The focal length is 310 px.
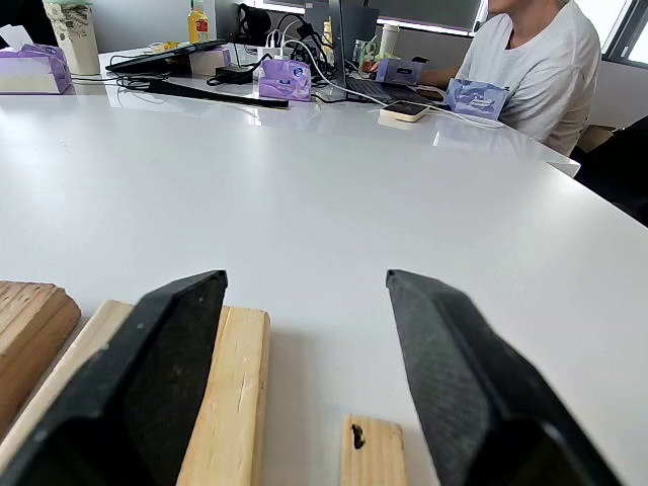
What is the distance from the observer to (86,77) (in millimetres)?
626

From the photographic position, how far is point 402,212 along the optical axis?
301 mm

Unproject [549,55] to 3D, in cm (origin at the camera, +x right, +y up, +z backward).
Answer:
(58.6, 52.2, -77.3)

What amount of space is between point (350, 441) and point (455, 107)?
0.920 metres

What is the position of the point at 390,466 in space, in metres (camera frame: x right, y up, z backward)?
(0.026, -0.073, -0.110)

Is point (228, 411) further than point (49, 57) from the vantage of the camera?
No

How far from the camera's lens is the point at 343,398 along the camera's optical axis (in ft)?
0.469

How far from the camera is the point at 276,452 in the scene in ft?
0.403

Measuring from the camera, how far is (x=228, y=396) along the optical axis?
0.402 ft

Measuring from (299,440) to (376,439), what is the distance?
3.2cm

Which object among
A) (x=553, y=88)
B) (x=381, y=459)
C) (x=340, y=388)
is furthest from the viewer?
(x=553, y=88)

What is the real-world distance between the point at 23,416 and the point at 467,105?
3.211 ft

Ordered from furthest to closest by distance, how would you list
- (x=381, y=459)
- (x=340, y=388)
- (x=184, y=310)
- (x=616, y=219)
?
(x=616, y=219), (x=340, y=388), (x=381, y=459), (x=184, y=310)

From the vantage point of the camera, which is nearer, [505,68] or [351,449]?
[351,449]

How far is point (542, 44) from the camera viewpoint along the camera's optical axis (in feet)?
2.568

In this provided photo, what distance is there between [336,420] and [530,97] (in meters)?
0.989

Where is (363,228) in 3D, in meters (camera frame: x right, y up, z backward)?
(0.040, 0.029, -0.268)

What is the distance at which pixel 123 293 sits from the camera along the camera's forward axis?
0.180m

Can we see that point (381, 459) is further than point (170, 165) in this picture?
No

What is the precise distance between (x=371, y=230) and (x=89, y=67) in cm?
74.8

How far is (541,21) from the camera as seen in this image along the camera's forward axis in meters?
0.794

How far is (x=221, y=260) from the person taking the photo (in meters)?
0.215
